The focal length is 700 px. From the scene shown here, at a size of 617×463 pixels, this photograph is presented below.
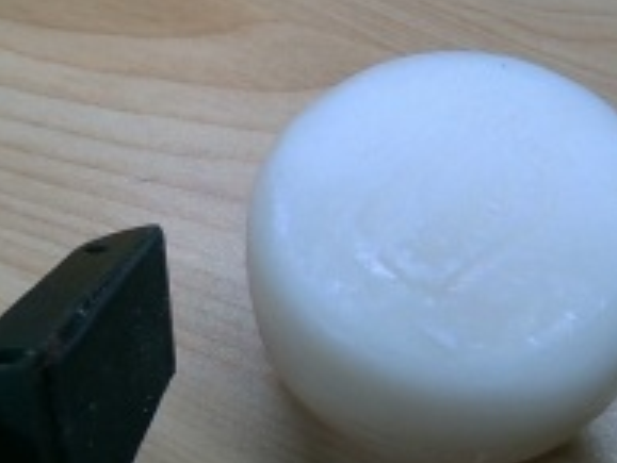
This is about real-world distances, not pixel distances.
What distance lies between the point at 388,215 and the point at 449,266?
11 millimetres

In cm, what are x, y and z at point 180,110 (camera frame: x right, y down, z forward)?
(-2.9, -2.8, 16.1)

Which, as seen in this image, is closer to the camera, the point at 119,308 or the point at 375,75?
the point at 119,308

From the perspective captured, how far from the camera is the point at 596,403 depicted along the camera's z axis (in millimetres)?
89

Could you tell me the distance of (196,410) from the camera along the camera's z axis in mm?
123

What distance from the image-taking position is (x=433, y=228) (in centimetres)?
9.6

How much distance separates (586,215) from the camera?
0.10 metres

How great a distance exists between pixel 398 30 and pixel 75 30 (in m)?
0.08

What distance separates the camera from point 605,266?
9.1 cm

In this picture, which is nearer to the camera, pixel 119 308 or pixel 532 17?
pixel 119 308

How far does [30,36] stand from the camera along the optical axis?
17.8 centimetres

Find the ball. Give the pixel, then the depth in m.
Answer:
[461,324], 0.088 m

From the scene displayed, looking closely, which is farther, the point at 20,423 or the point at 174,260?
the point at 174,260

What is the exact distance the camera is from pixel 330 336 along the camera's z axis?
0.300 feet

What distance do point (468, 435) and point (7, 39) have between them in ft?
0.49

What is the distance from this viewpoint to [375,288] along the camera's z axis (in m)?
0.09

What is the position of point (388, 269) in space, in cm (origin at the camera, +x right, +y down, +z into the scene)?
(1.1, 0.5, 9.3)

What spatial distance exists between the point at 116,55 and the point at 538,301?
4.89 inches
